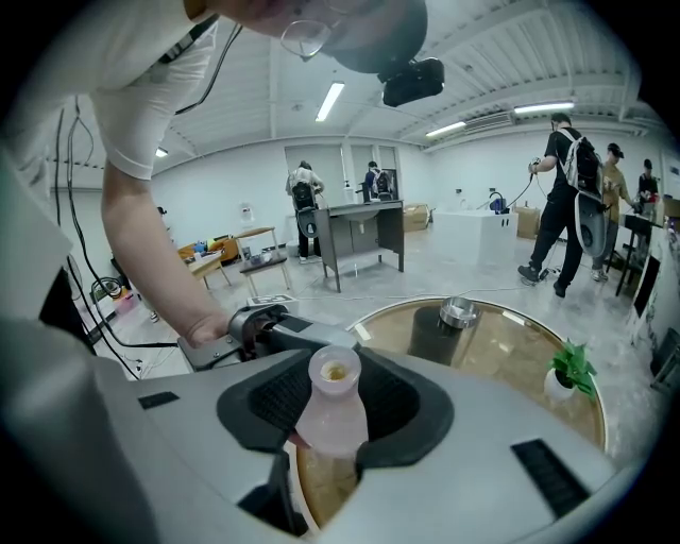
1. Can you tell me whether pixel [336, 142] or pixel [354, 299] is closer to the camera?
pixel [354, 299]
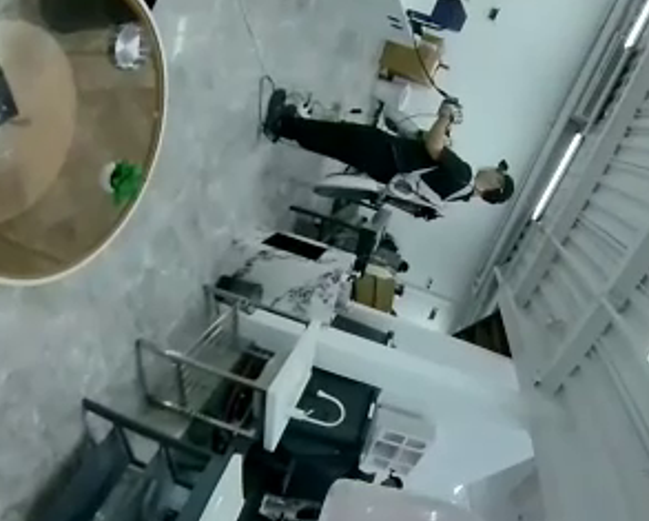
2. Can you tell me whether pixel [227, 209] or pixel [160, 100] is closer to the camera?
pixel [160, 100]
